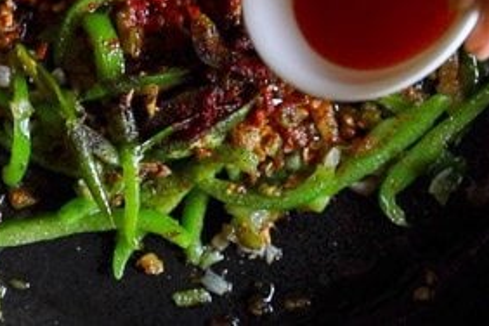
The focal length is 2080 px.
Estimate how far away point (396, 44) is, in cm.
49.9
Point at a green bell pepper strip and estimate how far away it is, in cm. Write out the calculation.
Position in the image: (347, 167)
Opposite edges: (226, 203), (444, 111)
Size in the image = sqrt((444 - 226)**2 + (203 - 111)**2) = 237 px
True size ~ 5.9 cm
Distance from the camera = focal length * true size / size in the image = 2080 * 5.9 / 237 = 51.8 cm
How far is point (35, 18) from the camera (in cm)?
52.6
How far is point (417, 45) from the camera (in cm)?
49.4
